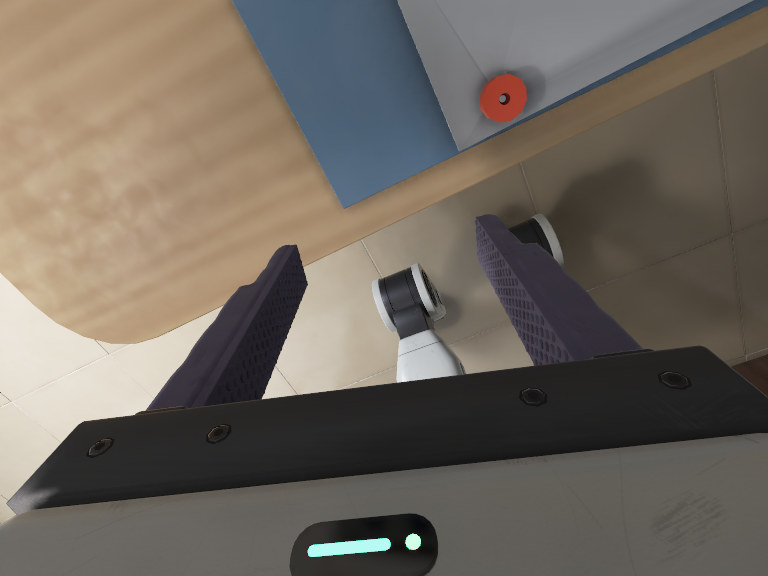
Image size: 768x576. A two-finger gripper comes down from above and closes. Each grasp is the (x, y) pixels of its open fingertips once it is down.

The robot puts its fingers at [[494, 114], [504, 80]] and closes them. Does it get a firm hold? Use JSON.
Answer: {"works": false, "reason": "too_narrow"}

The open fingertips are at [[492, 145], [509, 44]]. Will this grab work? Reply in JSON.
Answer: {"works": true}

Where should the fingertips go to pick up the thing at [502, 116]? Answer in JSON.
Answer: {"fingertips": [[491, 138], [508, 53]]}

